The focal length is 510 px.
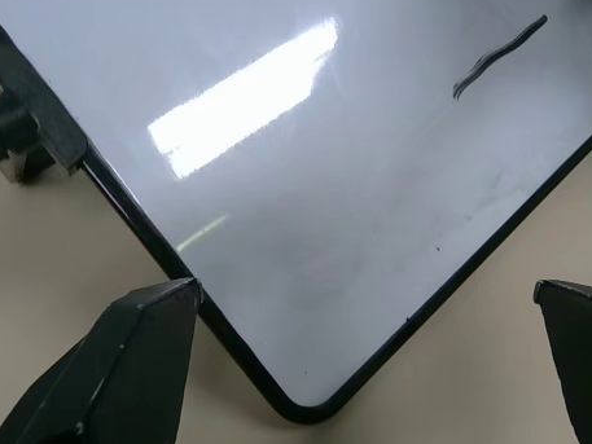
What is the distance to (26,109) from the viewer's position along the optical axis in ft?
0.399

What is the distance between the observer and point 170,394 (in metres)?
0.086

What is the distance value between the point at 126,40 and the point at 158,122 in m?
0.023

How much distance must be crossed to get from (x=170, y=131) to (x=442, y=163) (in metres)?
0.086

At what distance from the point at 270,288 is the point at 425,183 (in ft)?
0.203

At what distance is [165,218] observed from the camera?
0.133 m

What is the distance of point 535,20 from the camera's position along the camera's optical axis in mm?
194

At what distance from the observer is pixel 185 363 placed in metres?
0.097

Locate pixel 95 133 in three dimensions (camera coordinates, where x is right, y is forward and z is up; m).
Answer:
(-0.049, 0.130, 0.022)

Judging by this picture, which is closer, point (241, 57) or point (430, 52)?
point (241, 57)

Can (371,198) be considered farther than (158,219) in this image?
Yes

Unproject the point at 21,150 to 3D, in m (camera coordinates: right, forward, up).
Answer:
(-0.063, 0.123, 0.016)

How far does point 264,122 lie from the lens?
0.480 ft

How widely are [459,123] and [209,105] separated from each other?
8.4cm

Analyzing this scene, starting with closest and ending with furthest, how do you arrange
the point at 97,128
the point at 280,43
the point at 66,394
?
the point at 66,394
the point at 97,128
the point at 280,43

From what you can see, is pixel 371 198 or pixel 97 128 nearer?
pixel 97 128

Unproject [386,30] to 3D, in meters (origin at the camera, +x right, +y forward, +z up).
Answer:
(0.030, 0.167, 0.062)

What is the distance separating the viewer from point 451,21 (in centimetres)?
17.8

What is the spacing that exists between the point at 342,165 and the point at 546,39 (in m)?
0.106

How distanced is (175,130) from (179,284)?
0.052 m

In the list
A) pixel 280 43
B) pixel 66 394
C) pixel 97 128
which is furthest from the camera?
pixel 280 43

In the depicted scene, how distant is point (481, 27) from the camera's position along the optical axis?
0.183m

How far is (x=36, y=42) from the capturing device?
129mm
